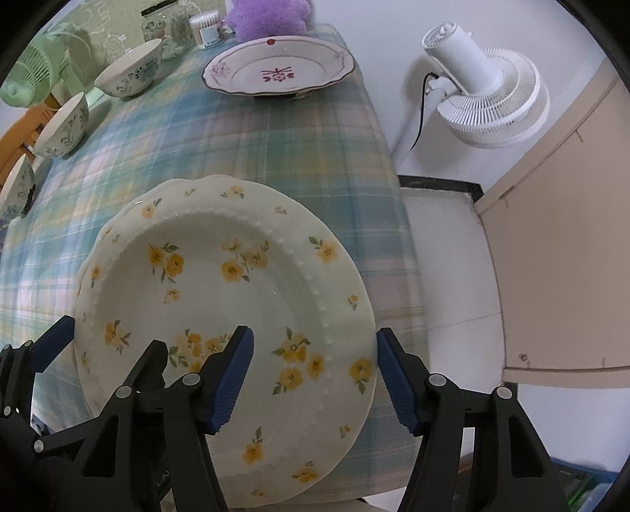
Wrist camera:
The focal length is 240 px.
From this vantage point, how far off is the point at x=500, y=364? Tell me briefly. About 818 mm from the camera.
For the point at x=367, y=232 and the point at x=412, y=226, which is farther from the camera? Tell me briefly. The point at x=412, y=226 is further.
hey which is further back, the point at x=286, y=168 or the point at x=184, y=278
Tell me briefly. It would be the point at x=286, y=168.
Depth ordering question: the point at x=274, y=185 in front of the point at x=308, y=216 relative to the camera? no
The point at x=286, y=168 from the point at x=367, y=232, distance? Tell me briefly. About 84 mm.
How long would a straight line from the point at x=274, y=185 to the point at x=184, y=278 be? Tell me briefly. About 98 mm.
